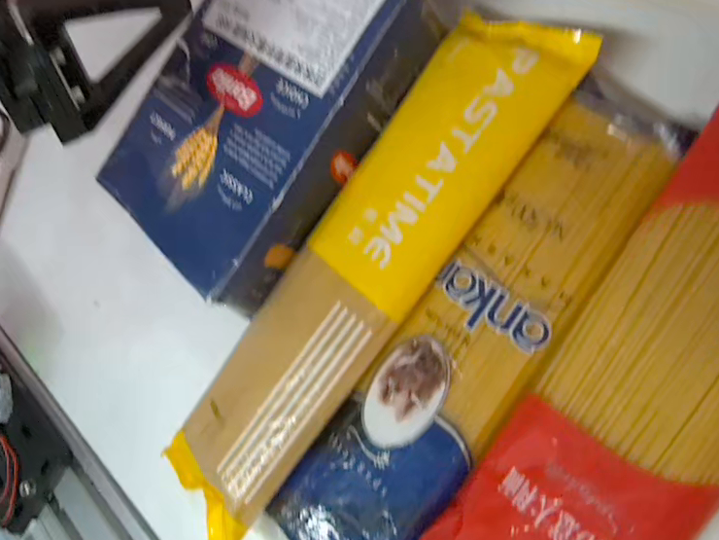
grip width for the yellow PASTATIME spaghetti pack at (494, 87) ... 2.7 inches
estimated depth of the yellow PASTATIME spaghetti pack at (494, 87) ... 13.5 inches
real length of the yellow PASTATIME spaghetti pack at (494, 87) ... 11.4 inches
